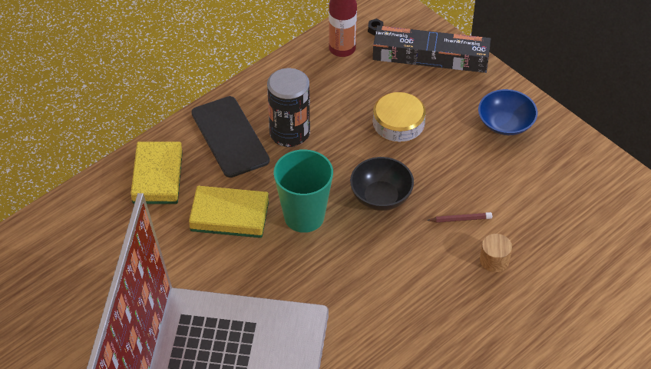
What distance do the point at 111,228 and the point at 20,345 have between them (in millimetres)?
239

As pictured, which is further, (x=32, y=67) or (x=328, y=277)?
(x=32, y=67)

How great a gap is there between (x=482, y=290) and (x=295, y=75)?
0.444 meters

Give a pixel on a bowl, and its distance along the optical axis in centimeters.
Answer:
(381, 183), 214.4 centimeters

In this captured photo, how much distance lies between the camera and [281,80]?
6.965ft

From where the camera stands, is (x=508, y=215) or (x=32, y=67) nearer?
(x=508, y=215)

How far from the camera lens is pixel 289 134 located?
7.110 feet

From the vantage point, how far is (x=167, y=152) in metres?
2.156

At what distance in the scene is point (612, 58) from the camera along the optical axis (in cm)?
250.9

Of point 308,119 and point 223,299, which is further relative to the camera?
point 308,119

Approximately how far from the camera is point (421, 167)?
2.169m

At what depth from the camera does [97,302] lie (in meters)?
2.005

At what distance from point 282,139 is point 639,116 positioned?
0.748m

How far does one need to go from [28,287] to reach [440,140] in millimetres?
691

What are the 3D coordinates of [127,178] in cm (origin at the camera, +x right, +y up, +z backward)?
(-31.3, 0.9, -215.5)

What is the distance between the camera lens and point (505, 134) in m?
2.185

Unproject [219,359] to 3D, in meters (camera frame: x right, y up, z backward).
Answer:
(-0.150, -0.247, -1.927)

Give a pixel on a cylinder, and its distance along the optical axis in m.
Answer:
(495, 253), 2.015 m

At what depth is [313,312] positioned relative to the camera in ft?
6.493
